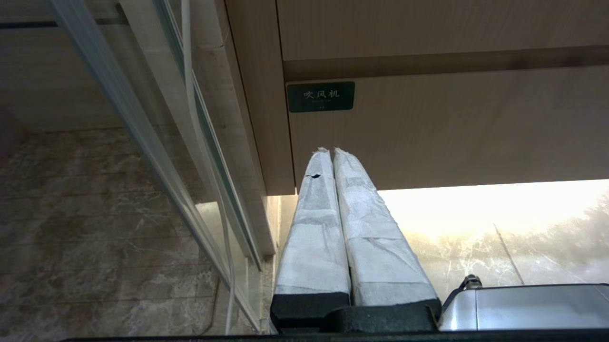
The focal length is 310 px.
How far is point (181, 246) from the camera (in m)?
0.782
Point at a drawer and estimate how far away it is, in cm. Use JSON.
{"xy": [493, 127], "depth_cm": 52.4}
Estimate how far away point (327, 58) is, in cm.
41.9
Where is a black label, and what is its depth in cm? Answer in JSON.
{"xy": [311, 96], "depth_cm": 46.2}
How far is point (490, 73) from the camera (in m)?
0.443
